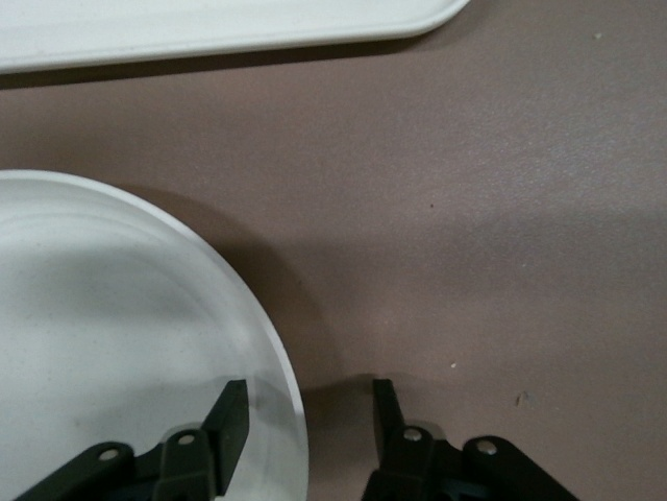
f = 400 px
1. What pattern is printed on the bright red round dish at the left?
The round dish at the left is white, not red, and it has no printed pattern.
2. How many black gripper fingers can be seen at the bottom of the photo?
Two fingers
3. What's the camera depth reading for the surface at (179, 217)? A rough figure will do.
162 mm
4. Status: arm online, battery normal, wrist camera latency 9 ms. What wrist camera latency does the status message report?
The status message reports a wrist camera latency of 9 ms.
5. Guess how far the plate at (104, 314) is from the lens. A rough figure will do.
159 mm
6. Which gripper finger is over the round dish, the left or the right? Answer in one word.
Left
